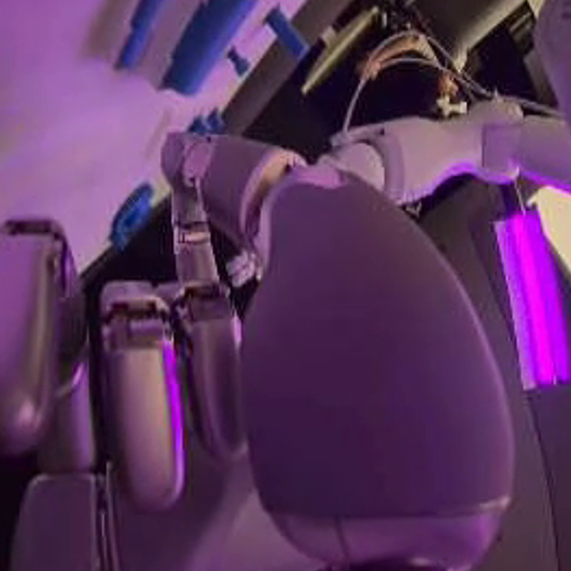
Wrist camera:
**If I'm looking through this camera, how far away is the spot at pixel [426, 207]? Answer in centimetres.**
275.1 centimetres

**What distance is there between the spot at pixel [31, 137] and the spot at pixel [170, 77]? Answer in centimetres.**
7.9 centimetres

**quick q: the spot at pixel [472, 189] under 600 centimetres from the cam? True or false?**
true

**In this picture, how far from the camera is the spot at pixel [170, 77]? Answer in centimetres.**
13.6 centimetres

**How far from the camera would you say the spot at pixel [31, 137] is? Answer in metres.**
0.094 metres

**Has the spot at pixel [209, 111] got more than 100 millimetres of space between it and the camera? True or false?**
true

